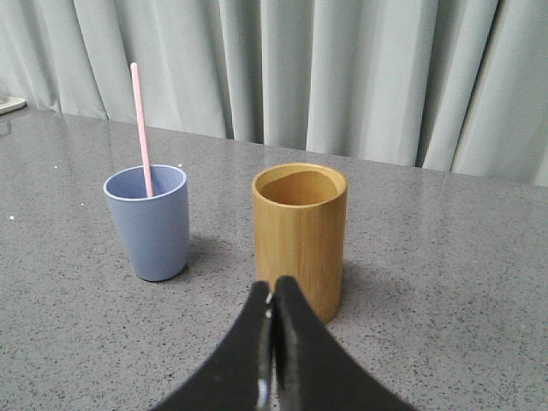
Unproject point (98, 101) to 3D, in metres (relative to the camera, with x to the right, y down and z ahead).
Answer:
(-0.372, -0.202, 0.911)

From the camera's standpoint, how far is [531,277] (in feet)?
1.430

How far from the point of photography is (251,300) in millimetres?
99

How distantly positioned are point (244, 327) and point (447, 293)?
1.251 feet

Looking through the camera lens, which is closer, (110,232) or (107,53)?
(110,232)

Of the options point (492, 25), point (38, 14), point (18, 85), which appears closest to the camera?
point (492, 25)

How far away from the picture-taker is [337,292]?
37.8cm

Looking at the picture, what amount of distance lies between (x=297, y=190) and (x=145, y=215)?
0.466 ft

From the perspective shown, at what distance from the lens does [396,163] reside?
69.1 cm

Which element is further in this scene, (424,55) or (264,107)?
(264,107)

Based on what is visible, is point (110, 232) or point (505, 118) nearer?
point (110, 232)

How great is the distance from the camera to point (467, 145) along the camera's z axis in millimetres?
635

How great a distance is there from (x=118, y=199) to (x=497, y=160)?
54.2cm

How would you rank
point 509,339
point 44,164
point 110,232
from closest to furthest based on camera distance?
point 509,339 → point 110,232 → point 44,164

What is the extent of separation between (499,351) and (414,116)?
0.389m

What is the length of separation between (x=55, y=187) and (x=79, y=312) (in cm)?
30.4

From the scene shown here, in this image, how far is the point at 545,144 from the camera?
61.8 centimetres

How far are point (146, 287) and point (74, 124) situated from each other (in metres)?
0.604

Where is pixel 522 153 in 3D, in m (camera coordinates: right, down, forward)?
(0.372, -0.062, 0.630)

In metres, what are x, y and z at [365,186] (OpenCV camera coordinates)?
(0.139, -0.014, 0.624)

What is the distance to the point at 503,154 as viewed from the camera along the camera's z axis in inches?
24.82

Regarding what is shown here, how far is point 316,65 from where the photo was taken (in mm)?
682

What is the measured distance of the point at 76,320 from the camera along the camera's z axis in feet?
1.290
